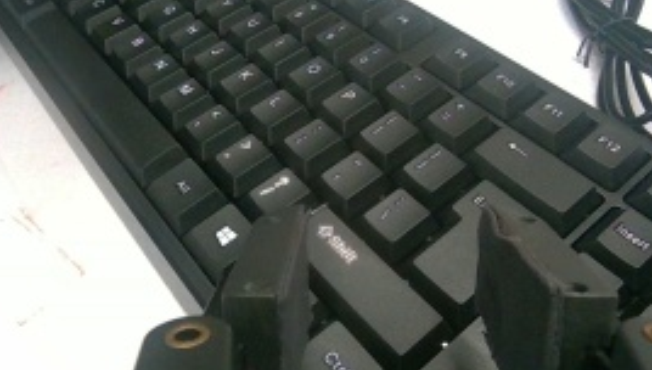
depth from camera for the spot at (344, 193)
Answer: 148 mm, roughly.
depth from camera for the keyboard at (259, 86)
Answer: 181 mm, roughly.
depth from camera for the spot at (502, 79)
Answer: 169 mm, roughly.
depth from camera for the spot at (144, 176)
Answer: 165 mm, roughly.
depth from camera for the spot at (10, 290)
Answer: 164 mm, roughly.
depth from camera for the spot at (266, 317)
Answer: 71 mm, roughly.
